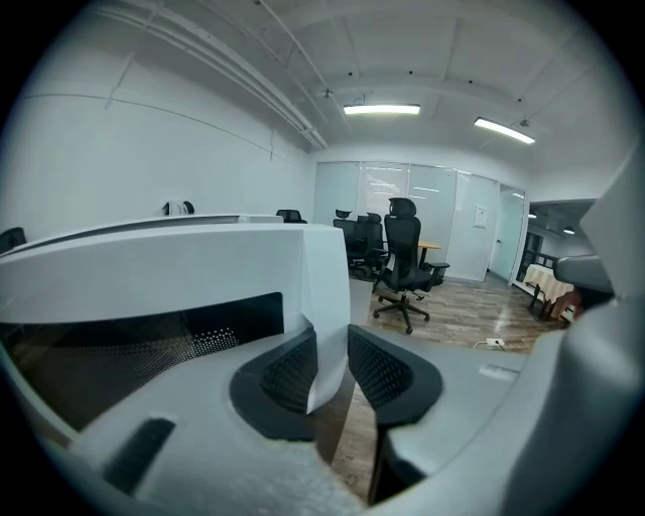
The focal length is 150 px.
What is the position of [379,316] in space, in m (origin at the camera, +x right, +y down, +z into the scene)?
(0.597, 0.668, 1.572)

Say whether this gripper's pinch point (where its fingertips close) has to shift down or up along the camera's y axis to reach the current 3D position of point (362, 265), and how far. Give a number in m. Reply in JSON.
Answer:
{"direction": "down", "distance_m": 0.127}

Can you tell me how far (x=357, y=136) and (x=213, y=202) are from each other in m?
3.296

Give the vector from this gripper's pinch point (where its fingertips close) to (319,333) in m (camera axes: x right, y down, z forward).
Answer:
(-0.012, -0.001, -0.011)

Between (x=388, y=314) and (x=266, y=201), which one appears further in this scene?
(x=266, y=201)

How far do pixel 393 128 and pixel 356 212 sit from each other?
2148 mm

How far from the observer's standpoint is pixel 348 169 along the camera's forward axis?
10.530ft

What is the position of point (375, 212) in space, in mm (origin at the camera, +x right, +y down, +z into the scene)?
(1101, -990, 3200)

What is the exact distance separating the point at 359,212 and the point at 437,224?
1743 mm

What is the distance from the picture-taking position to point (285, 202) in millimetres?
2926

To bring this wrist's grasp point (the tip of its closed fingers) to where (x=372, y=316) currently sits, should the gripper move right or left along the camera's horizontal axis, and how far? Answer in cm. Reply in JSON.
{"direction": "right", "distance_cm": 50.5}

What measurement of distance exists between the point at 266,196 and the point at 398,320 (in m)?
2.704

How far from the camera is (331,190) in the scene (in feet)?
11.302

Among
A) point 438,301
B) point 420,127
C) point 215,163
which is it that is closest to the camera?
point 215,163

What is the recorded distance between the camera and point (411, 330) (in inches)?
50.66

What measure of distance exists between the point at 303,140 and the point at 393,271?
360.5 centimetres

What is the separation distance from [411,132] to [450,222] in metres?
2.148

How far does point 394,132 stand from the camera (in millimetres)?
2652

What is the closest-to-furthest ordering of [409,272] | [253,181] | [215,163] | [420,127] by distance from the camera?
[409,272] < [215,163] < [253,181] < [420,127]

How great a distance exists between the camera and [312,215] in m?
3.701

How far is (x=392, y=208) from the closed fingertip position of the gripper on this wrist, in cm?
143.6

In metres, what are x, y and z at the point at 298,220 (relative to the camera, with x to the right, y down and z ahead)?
(-0.356, -0.491, 1.984)

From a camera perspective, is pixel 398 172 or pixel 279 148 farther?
pixel 398 172

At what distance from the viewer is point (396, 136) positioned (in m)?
2.664

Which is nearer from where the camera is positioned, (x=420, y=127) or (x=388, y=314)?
(x=388, y=314)

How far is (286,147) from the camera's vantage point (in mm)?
2661

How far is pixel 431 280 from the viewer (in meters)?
1.210
